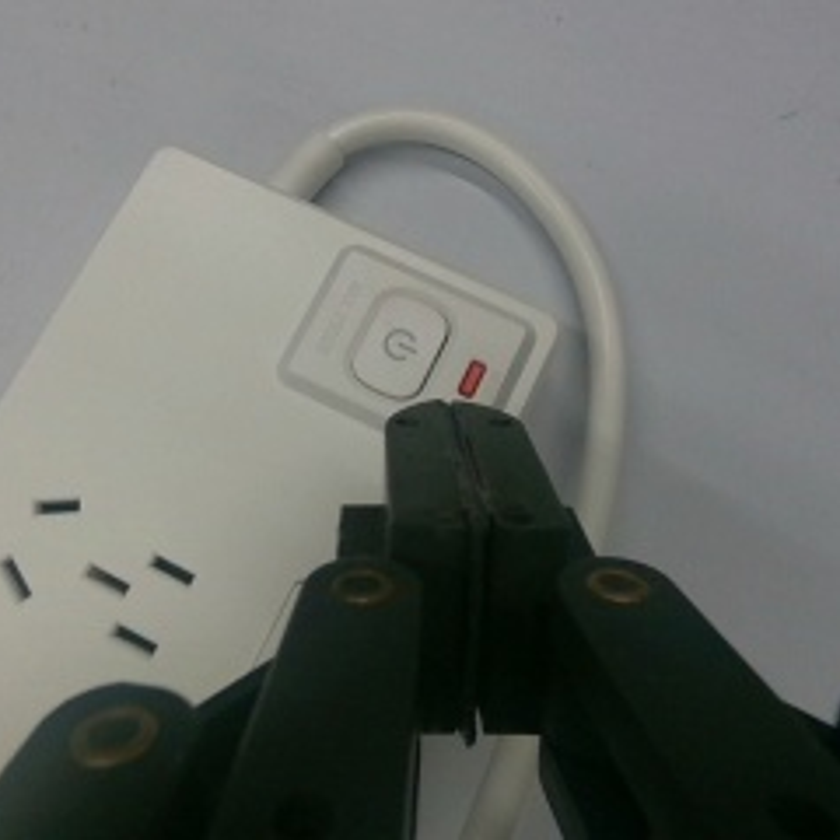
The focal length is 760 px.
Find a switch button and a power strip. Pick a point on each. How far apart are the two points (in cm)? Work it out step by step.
Switch button: pixel (404, 337), depth: about 13.4 cm
Power strip: pixel (127, 533), depth: about 13.0 cm
Offset in the image plane: about 5.8 cm
Depth offset = 13.4 - 13.0 = 0.4 cm
Distance = sqrt(offset in the image plane^2 + depth offset^2) = sqrt(5.8^2 + 0.4^2) = 5.8 cm
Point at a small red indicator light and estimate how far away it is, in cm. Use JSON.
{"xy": [477, 369], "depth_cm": 13.3}
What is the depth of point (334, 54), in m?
0.177
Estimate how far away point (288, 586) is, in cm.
12.7
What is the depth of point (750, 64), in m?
0.173
